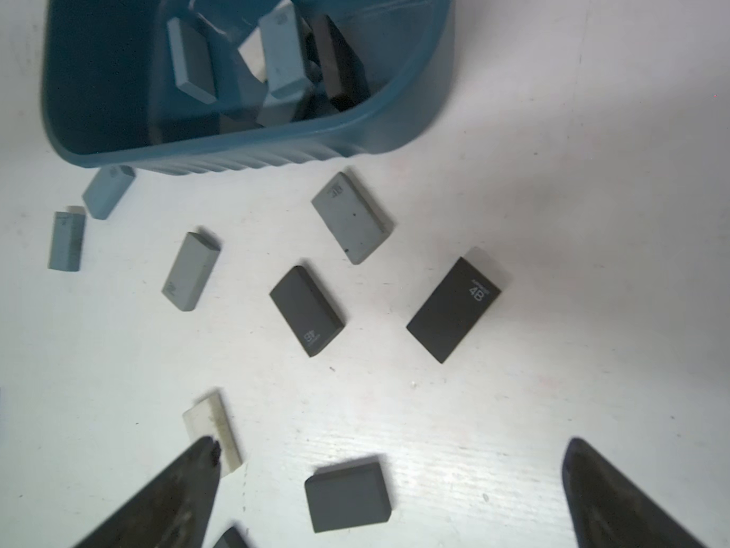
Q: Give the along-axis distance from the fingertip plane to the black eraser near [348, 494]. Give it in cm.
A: 5.4 cm from the fingertips.
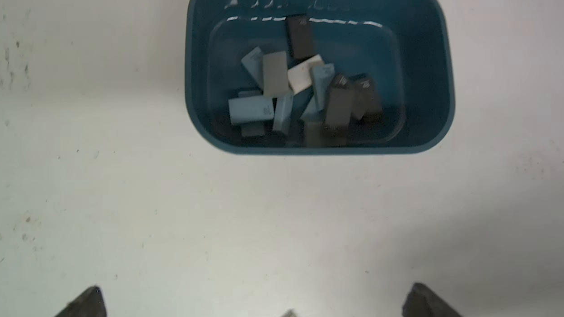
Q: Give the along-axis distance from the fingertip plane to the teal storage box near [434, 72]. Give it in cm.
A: 22.9 cm from the fingertips.
